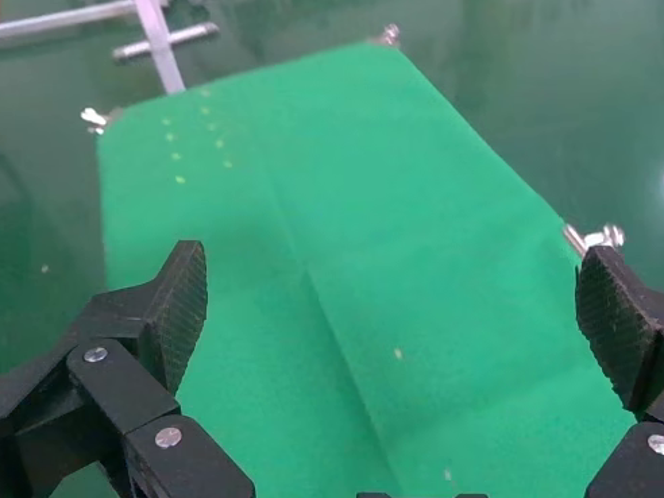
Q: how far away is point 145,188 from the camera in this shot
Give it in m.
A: 0.936 m.
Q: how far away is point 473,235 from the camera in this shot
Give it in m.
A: 0.735 m.
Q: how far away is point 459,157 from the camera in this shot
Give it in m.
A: 0.836 m.
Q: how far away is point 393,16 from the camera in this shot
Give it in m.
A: 2.487 m.
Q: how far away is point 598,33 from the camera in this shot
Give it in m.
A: 2.108 m.
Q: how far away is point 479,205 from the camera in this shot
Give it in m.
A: 0.765 m.
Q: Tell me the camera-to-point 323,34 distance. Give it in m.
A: 2.507 m.
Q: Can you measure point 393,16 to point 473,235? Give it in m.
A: 2.011 m.
